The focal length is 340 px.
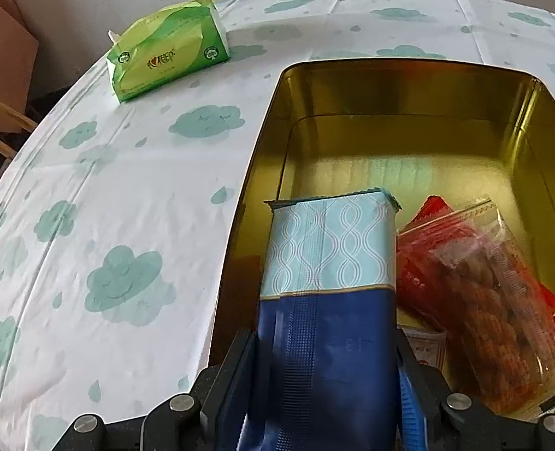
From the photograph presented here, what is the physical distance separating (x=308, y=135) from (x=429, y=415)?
7.91 inches

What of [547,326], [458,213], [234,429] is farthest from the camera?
[458,213]

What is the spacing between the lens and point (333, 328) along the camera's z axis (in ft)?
0.335

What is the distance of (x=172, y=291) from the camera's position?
19.1cm

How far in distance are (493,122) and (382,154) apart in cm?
9.3

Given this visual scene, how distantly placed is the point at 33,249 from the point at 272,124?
0.247 metres

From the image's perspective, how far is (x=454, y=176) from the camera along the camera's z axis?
190mm

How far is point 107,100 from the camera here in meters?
0.364

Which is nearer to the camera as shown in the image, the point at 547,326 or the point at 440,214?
the point at 547,326

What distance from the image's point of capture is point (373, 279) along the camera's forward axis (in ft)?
0.349

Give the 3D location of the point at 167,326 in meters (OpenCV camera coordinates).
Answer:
(-0.064, 0.056, 0.179)

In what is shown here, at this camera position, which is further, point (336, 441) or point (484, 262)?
point (484, 262)

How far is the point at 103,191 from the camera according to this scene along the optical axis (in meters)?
0.262

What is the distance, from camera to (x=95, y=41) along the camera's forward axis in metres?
1.440

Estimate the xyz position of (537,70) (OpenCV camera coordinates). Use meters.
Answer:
(0.252, -0.166, 0.237)

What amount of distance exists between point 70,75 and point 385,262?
231.7cm

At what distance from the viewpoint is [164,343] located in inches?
6.86
